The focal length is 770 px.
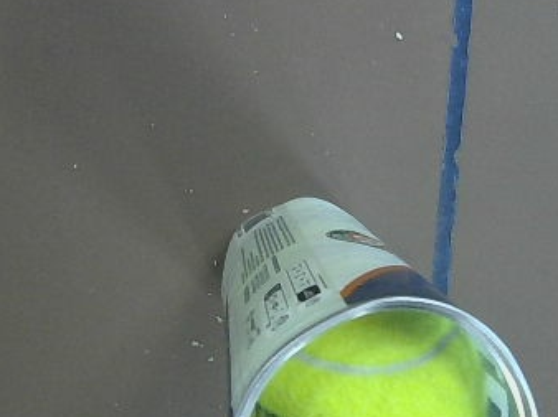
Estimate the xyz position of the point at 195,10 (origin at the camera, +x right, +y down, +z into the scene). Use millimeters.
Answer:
(-40, -96, 372)

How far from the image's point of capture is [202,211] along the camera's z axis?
15.20 inches

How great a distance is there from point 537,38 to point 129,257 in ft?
0.774

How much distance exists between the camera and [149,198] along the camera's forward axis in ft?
1.258

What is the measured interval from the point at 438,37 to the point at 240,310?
20.2 cm

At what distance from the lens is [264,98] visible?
0.380 metres

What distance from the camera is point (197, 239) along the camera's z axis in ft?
1.274

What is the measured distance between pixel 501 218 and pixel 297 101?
0.125m

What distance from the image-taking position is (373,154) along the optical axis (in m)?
0.389

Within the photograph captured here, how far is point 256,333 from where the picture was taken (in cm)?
21.1

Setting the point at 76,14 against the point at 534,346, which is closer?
the point at 76,14

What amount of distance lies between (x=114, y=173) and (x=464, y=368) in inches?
8.50

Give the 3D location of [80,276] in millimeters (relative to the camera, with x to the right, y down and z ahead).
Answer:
(-95, 32, 386)

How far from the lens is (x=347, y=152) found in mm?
388

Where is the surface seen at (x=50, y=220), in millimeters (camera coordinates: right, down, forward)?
(-108, 5, 381)

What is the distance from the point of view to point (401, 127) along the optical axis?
0.388 meters

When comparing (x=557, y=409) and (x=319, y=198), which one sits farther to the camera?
(x=557, y=409)

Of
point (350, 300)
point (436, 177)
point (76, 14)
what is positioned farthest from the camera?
point (436, 177)

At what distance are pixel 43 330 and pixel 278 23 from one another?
0.611 feet

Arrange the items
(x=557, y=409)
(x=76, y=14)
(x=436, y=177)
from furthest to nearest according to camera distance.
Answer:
(x=557, y=409)
(x=436, y=177)
(x=76, y=14)

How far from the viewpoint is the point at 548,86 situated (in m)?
0.392

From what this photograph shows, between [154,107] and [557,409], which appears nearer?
[154,107]

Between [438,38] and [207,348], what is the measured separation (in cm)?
19.6
